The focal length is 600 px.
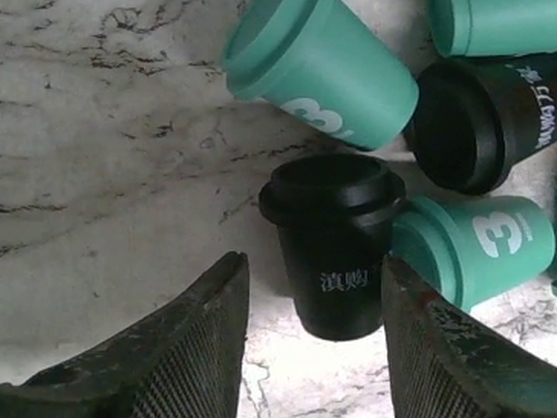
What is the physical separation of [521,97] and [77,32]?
0.110 m

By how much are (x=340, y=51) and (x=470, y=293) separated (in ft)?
0.222

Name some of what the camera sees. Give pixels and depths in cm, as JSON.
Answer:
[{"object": "counter", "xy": [16, 101], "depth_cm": 14.9}]

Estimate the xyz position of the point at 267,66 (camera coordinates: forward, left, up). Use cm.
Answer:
(13.0, 0.2, 3.1)

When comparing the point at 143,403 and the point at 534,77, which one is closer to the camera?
the point at 143,403

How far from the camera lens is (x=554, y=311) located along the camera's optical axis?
193 mm

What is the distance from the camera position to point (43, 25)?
0.482ft

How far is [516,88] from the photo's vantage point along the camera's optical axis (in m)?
0.144

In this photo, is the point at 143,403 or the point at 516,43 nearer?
the point at 143,403

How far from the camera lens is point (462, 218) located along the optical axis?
0.496 feet

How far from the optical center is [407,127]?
164mm

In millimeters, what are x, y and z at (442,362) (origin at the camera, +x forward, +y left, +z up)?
(82, -23, -21)

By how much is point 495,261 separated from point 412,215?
0.079 feet

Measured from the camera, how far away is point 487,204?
15.8 cm

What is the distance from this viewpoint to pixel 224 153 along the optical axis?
6.35 inches

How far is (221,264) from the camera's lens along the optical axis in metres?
0.137

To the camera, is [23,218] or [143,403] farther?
[23,218]

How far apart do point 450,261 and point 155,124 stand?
8.2 centimetres
